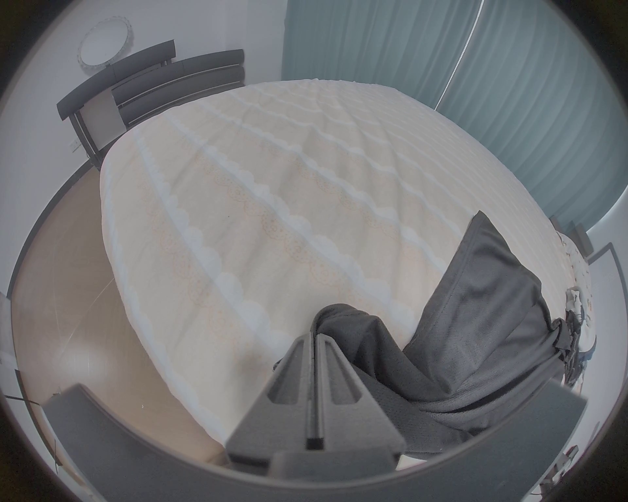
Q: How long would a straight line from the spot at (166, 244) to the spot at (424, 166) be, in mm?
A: 359 mm
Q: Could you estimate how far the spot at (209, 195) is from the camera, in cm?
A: 14.4 cm
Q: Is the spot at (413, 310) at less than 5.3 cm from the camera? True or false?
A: False
